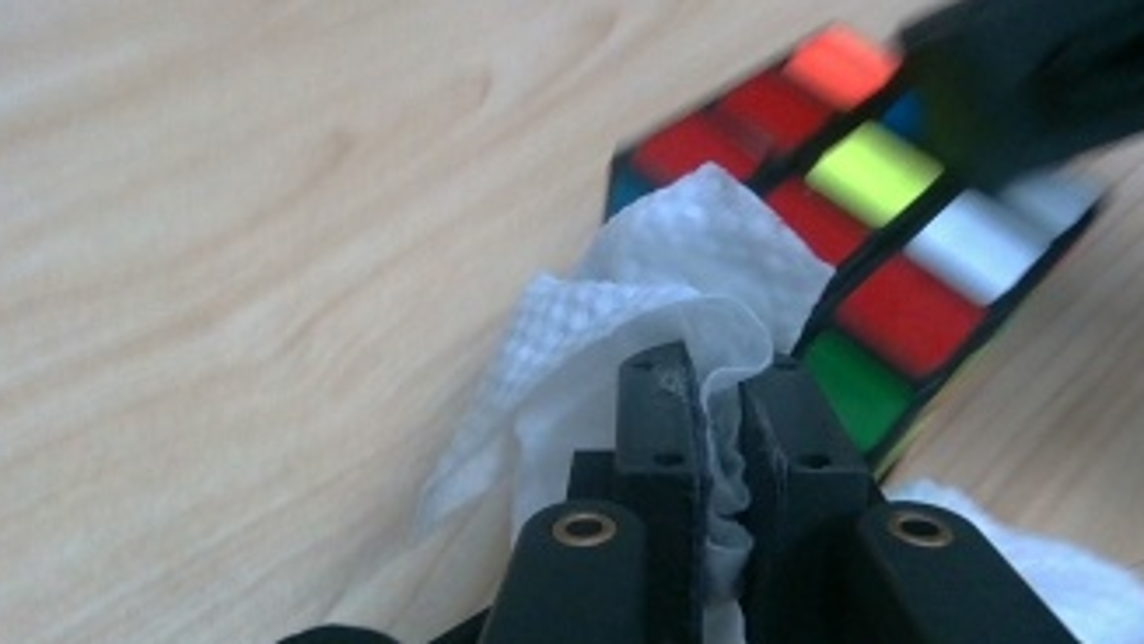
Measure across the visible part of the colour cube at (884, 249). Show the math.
Real size ≈ 5.3 cm
Endpoints: (706, 104), (988, 334)
Size in pixels = √((988 − 706)² + (334 − 104)²) = 364 px
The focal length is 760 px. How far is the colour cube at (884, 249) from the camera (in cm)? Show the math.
Distance from the camera = focal length × real size ÷ size in pixels = 760 × 5.3 ÷ 364 = 11.1 cm
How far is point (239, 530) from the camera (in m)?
0.129
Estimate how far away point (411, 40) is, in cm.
20.8
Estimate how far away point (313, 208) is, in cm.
17.1
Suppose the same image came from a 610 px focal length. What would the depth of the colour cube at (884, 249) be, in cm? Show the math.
Distance from the camera = focal length × real size ÷ size in pixels = 610 × 5.3 ÷ 364 = 8.9 cm
